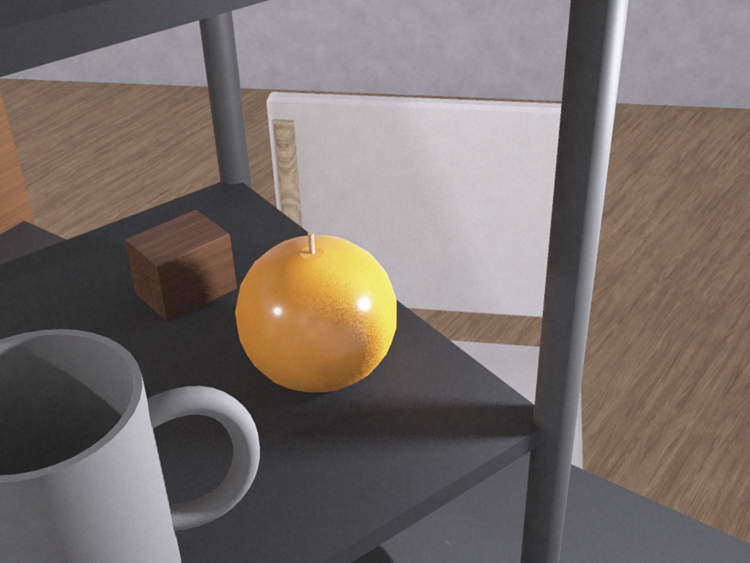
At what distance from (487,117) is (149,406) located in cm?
98.0

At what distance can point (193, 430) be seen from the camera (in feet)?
1.514

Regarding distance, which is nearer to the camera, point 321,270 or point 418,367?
point 321,270

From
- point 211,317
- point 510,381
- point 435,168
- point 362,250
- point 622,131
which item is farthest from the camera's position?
point 622,131

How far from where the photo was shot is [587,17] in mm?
341

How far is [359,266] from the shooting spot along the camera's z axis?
1.485ft

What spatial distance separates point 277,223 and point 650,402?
161.1 centimetres

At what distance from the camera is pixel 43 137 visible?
3.049m

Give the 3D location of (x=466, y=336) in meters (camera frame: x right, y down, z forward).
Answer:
(0.200, 0.120, 2.247)

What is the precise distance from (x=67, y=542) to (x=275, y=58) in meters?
2.990

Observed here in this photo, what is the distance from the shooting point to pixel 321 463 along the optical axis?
44.3cm

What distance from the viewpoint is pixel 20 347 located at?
366 millimetres

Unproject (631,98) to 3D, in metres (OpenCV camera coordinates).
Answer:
(0.781, -0.556, 3.115)

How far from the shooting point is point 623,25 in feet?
1.134

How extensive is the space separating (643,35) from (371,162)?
191.9cm

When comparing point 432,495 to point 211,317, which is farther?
point 211,317

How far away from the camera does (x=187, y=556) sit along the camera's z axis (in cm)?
40.5
